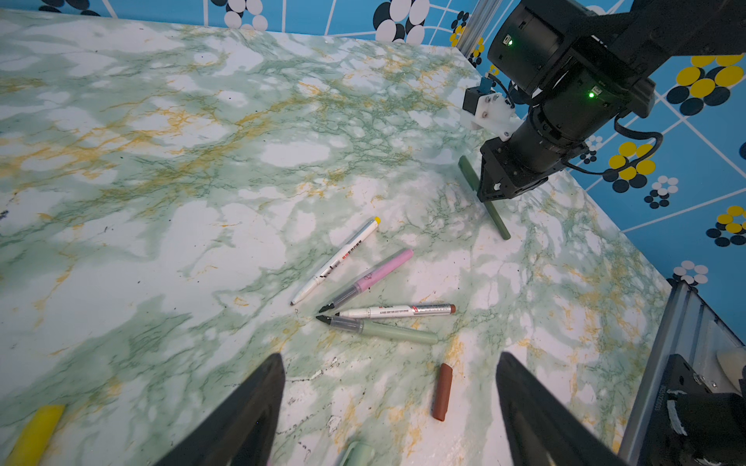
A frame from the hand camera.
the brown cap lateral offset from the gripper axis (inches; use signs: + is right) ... +2
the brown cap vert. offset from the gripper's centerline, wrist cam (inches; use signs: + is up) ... -6
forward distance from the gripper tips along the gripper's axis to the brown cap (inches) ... 3
